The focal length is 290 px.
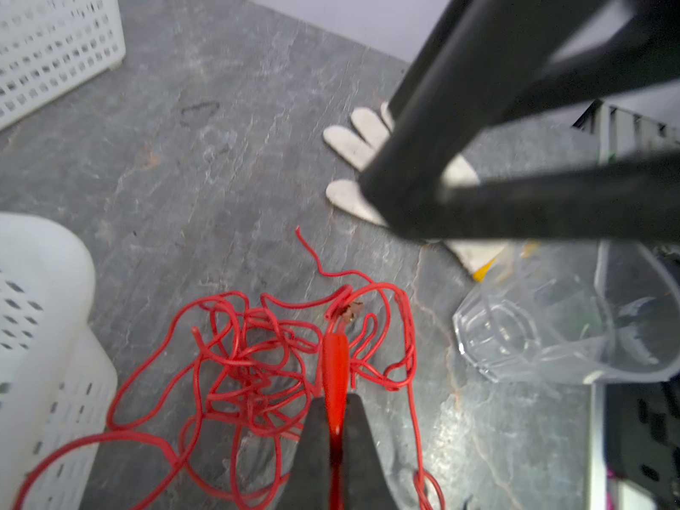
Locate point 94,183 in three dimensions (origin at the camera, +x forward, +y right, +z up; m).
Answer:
(0.244, -0.218, 0.059)

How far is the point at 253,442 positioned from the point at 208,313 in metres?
0.085

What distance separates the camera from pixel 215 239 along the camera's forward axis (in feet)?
0.762

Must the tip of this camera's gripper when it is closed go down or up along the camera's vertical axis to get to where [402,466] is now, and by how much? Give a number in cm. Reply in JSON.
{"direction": "down", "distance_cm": 7.0}

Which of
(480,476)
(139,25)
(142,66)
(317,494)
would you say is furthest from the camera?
(139,25)

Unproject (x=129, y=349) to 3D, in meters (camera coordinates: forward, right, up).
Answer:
(0.187, -0.141, -0.059)

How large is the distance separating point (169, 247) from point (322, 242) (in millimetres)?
124

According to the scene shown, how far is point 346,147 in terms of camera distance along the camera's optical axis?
29.2 centimetres

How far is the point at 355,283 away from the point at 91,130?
0.968 ft

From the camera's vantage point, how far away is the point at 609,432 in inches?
7.81

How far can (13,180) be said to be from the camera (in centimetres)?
23.7

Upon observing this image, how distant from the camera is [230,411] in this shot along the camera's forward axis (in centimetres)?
17.9

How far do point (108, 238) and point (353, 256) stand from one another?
19.8 cm

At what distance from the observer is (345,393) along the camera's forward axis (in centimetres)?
8.6

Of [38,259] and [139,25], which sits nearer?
[38,259]

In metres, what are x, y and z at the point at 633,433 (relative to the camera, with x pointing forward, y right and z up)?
(0.194, 0.190, -0.109)

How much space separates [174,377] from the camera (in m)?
0.183

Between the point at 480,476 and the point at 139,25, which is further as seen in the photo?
the point at 139,25

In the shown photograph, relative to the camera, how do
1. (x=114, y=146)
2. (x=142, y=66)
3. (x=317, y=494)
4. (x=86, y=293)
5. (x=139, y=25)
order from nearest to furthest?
1. (x=317, y=494)
2. (x=86, y=293)
3. (x=114, y=146)
4. (x=142, y=66)
5. (x=139, y=25)

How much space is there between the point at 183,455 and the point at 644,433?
29.0cm

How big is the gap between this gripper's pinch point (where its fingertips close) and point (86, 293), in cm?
9.5

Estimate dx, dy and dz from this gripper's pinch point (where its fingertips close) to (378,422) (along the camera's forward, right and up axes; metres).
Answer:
(0.091, 0.028, -0.050)

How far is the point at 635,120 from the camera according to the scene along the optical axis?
393mm

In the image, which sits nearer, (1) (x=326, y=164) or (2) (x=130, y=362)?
(2) (x=130, y=362)

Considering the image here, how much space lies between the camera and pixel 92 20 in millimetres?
268

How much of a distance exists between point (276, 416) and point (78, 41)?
1.219 ft

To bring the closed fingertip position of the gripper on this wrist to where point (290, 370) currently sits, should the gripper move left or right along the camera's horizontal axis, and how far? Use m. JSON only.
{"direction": "left", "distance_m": 0.029}
